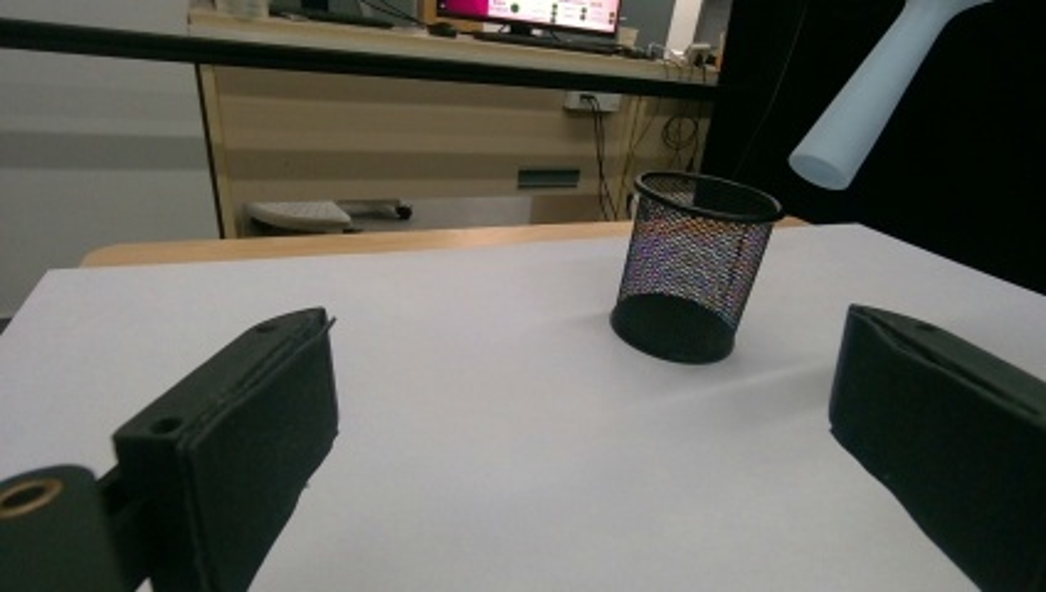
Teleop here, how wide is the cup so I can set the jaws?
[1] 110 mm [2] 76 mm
2

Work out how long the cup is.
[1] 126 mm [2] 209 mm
1

